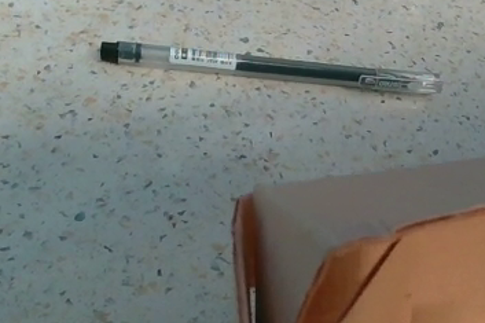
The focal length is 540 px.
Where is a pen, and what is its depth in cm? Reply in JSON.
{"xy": [114, 51], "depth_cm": 20.5}
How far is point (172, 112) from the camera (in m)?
0.202
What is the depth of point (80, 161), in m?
0.180
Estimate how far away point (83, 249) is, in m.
0.161
